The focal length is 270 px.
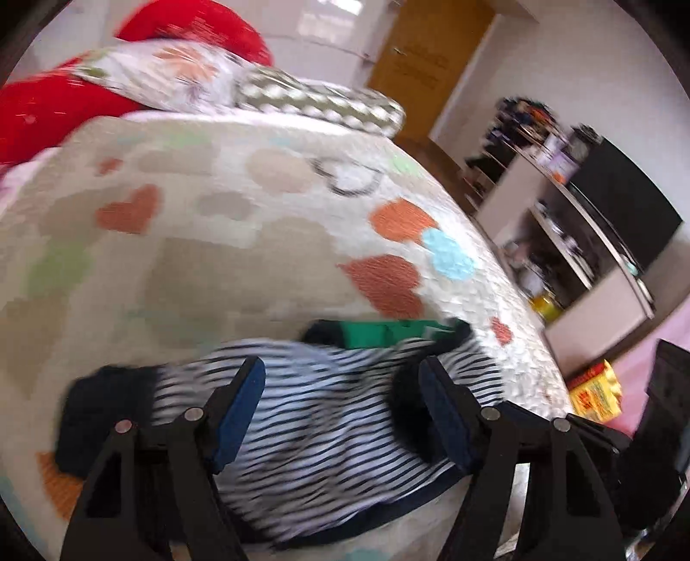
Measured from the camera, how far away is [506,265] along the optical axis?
1.32 metres

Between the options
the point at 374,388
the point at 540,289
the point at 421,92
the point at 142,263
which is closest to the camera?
the point at 374,388

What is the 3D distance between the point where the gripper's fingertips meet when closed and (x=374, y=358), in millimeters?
63

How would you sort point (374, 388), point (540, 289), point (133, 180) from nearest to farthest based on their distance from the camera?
1. point (374, 388)
2. point (133, 180)
3. point (540, 289)

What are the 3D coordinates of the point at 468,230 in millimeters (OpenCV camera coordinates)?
(216, -102, 411)

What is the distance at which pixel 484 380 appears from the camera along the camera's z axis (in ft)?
0.59

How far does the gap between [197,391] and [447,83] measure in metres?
3.26

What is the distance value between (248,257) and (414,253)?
193 millimetres

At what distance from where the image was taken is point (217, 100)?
44.2 centimetres

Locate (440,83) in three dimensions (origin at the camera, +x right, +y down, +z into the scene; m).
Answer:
(1.058, -2.231, 2.072)

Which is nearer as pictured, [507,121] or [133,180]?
[133,180]

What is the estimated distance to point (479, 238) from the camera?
43.2 centimetres

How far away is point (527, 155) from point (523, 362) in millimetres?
1509

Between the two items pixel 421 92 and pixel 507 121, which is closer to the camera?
pixel 507 121

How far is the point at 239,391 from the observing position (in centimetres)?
8.6

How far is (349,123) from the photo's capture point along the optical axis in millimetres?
549

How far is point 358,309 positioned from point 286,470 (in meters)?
0.15

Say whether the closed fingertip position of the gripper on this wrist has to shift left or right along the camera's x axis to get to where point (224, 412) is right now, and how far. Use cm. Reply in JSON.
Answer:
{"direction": "left", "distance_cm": 3.8}

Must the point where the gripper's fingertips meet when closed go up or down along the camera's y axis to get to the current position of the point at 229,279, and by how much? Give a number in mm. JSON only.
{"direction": "up", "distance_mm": 44}

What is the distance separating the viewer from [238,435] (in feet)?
0.25

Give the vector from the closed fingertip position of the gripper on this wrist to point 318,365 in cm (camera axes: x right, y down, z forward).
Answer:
(-1.5, 1.4, 3.6)

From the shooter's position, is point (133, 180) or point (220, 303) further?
point (133, 180)

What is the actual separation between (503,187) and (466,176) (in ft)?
2.47

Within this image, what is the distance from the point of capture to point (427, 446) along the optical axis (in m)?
0.14

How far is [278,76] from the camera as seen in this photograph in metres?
0.45

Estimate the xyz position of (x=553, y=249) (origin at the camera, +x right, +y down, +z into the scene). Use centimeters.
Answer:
(124.3, -23.9, 118.9)

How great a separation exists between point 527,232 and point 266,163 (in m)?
1.62
